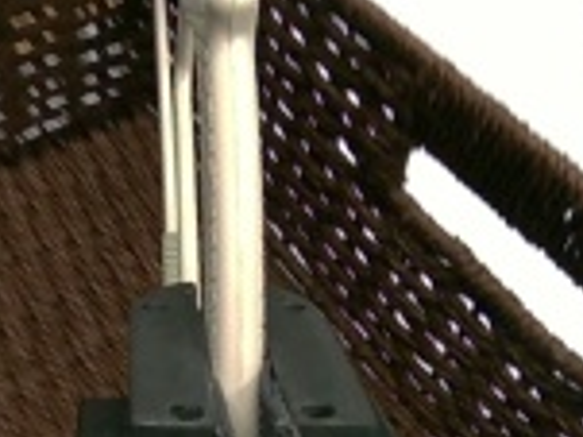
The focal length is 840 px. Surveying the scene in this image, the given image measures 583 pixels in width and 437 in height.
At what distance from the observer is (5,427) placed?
26.8cm

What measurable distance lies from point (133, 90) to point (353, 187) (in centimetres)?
13.2

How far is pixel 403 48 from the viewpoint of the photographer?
24.2 centimetres

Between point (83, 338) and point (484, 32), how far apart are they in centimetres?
27.1

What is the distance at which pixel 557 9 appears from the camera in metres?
0.478

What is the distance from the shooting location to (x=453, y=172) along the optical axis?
0.793 feet

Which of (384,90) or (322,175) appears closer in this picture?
(384,90)

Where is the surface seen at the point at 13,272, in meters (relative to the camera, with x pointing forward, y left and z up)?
(0.310, 0.107, -0.020)

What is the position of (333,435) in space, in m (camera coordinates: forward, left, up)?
(0.080, -0.004, -0.020)

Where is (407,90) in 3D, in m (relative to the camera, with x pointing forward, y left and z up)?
(0.246, -0.030, 0.034)

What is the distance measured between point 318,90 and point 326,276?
0.073 meters

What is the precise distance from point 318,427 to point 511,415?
195mm

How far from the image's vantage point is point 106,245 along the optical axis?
324mm

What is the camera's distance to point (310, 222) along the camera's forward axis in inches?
12.32

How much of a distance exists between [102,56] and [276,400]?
28.6cm

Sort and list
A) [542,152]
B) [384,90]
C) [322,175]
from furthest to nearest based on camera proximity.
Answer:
[322,175], [384,90], [542,152]

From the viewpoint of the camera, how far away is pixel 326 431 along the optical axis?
7.9 centimetres

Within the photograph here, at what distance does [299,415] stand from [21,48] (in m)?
0.273

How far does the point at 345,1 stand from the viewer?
25.5cm

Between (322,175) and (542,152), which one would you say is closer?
(542,152)

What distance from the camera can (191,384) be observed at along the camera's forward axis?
3.37 inches

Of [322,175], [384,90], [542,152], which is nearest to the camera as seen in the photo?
[542,152]
